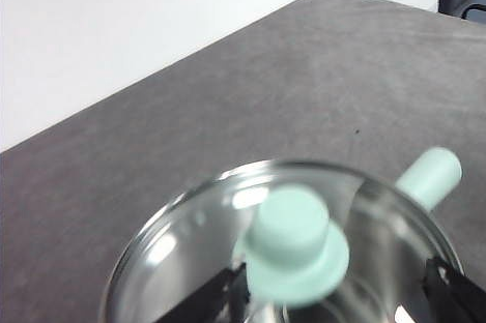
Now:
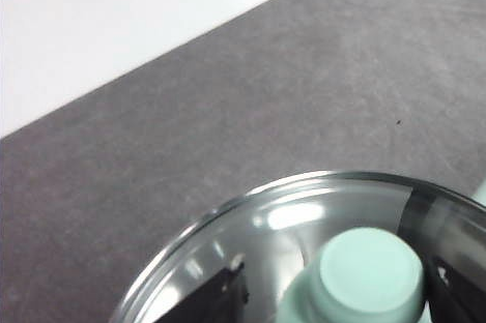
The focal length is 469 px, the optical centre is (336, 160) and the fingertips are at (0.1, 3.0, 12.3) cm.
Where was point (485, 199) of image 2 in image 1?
[404, 184]
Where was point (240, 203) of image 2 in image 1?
[209, 187]
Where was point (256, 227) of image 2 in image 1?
[222, 207]
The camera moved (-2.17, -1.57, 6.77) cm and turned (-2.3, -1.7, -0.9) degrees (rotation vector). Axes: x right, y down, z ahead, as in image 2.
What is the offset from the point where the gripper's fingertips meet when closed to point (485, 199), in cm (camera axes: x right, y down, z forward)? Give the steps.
Same point in image 1: (404, 184)
Lens distortion: small
Corrected for the turn = (404, 184) rotated by (2.3, 1.7, 0.9) degrees = (418, 166)
Shift in x = 418 − 485 = -67 px
Pixels from centre = 418 − 336 = 82 px
Depth = (focal length × move right − pixels from centre × move ahead) ÷ shift = (469 × (-2.17) − 82 × 6.77) ÷ (-67) = (-1017.73 − 555.14) ÷ (-67) = -1572.87 ÷ (-67) = 23.5 cm
Right of the camera = (x − centre x) × depth ÷ focal length = (485 − 336) × 23.5 ÷ 469 = 7.5 cm
Down from the camera = (y − centre y) × depth ÷ focal length = (199 − 160) × 23.5 ÷ 469 = 2.0 cm
Offset = (right, down, depth) − fingertips = (7.5, 2.0, 23.5) − (0.1, 3.0, 12.3) = (7.4, -1.0, 11.2) cm
Is that point where the fingertips would close? no
